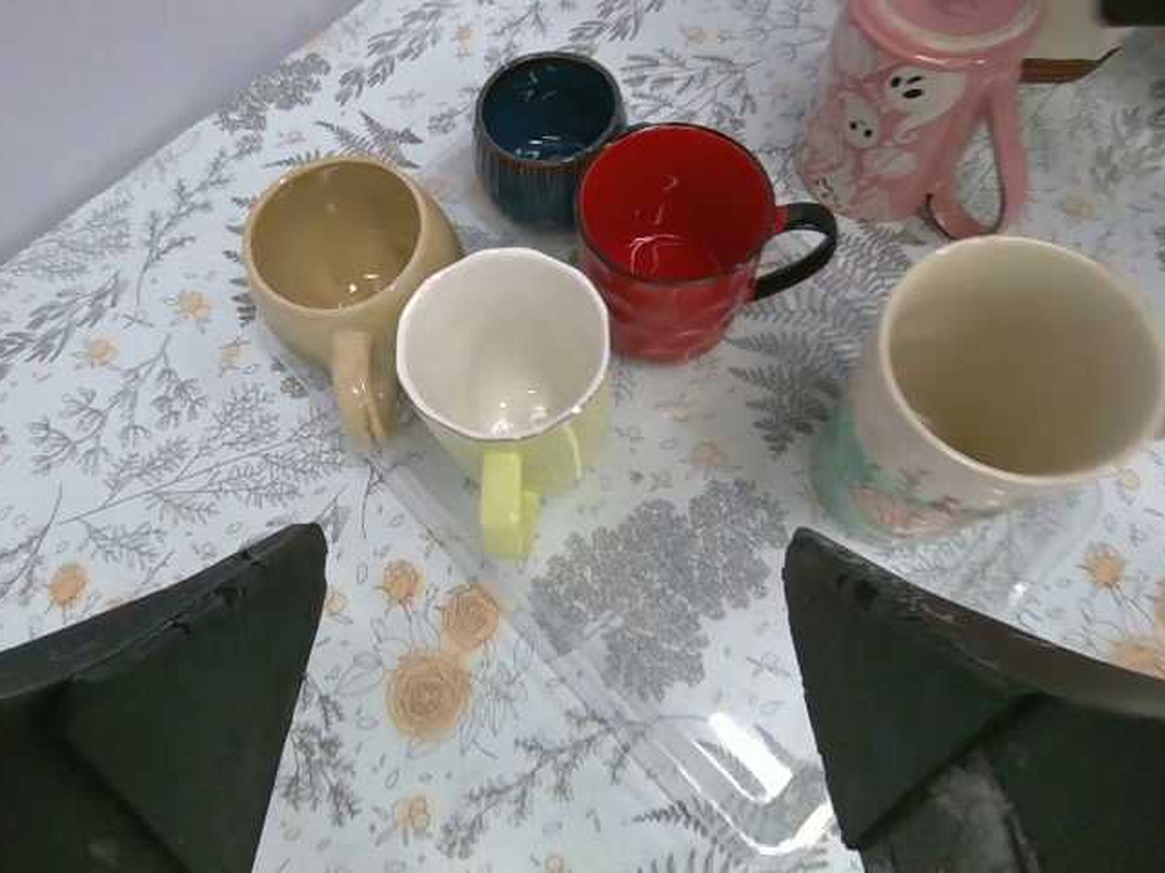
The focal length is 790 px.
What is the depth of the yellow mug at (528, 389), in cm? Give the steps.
Physical span ≈ 7.3 cm
Opposite edges: (436, 436), (608, 350)
Span in the image = sqrt((608 - 436)^2 + (436 - 350)^2) = 192 px
Distance = focal length * physical span / span in the image = 790 * 7.3 / 192 = 30.0 cm
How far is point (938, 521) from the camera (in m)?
0.306
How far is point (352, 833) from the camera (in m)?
0.348
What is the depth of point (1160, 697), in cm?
7.1
